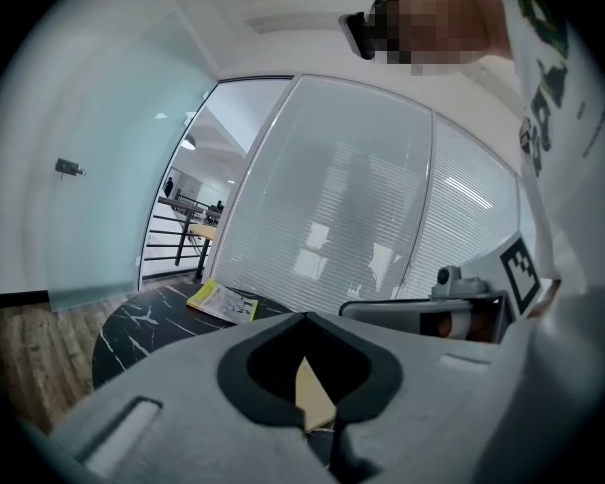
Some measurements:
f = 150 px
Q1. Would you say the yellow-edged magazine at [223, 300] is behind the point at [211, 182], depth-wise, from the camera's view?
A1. No

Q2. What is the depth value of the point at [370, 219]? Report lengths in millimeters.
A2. 760 mm

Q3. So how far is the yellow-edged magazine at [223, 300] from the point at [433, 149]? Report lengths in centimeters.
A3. 149 cm

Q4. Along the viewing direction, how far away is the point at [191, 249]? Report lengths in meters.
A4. 2.20 m

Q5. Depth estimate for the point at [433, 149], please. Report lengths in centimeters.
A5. 71 cm

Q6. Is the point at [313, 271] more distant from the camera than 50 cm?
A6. Yes

